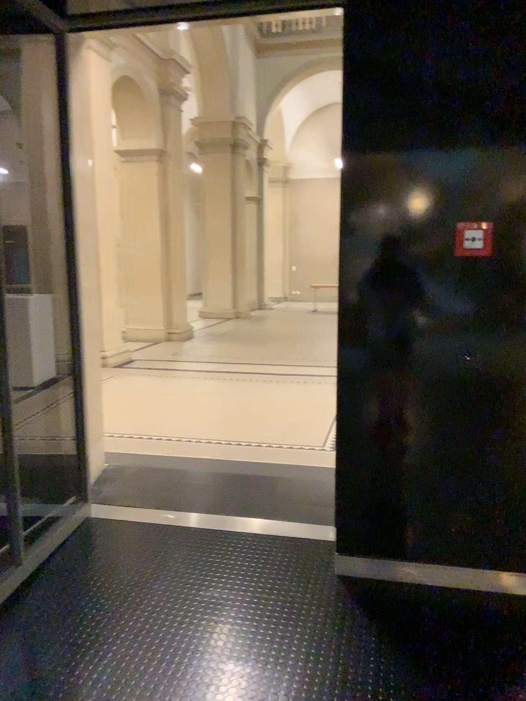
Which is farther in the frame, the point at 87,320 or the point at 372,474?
the point at 87,320

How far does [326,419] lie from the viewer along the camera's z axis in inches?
189

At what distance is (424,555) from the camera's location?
2.51 metres

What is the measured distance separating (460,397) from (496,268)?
530 mm

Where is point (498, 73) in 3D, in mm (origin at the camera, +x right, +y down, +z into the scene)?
(875, -1025, 2174)

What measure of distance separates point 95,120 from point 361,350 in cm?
231

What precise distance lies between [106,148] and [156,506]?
224 cm

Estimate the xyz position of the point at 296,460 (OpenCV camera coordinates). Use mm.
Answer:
(221, 777, 4055)

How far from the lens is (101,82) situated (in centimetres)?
358

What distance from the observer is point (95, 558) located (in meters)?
2.71

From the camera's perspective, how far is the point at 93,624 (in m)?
2.29

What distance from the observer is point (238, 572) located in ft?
8.53

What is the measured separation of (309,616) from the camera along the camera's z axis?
230 cm

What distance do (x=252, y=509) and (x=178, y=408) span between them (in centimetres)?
188

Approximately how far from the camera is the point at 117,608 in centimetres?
238

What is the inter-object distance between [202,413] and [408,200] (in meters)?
2.99

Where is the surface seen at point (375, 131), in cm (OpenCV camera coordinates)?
(44, -85, 229)

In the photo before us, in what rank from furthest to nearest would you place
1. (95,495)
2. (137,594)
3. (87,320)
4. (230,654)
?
1. (87,320)
2. (95,495)
3. (137,594)
4. (230,654)

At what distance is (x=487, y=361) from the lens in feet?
7.62

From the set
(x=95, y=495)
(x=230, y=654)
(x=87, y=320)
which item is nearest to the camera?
(x=230, y=654)

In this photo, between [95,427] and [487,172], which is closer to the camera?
[487,172]

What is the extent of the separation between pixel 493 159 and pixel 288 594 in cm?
193

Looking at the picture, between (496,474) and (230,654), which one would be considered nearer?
(230,654)
